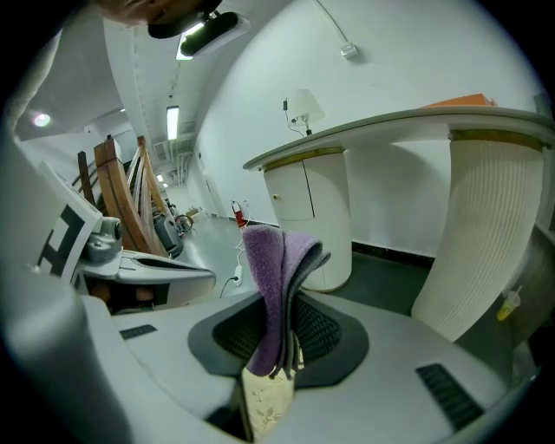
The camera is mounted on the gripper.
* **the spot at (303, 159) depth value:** 16.9 inches
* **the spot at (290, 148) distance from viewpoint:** 14.0 inches
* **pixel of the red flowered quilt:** not in view
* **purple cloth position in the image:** (268, 269)
